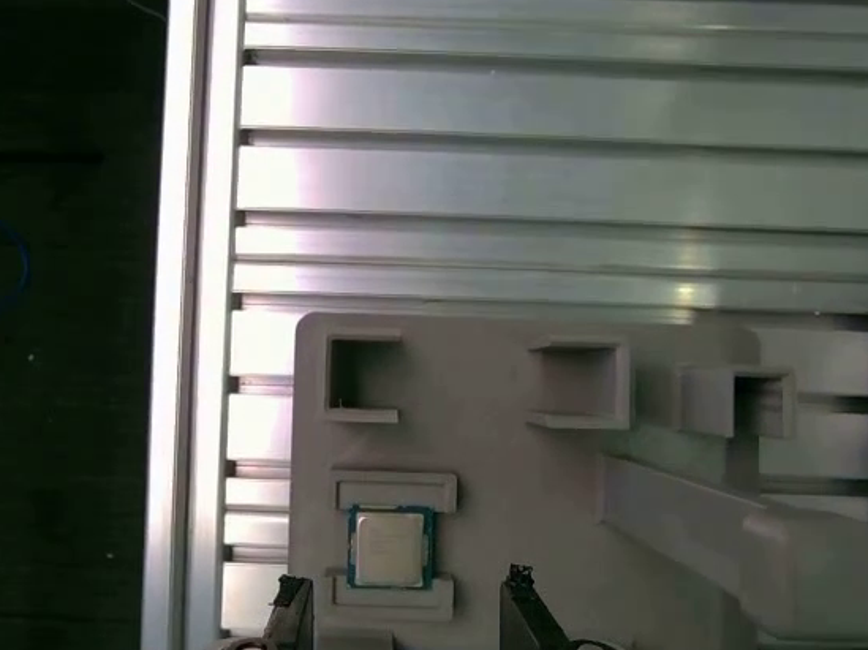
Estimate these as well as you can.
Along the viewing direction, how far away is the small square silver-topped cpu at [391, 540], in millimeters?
274

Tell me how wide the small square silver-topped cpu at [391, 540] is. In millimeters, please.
35

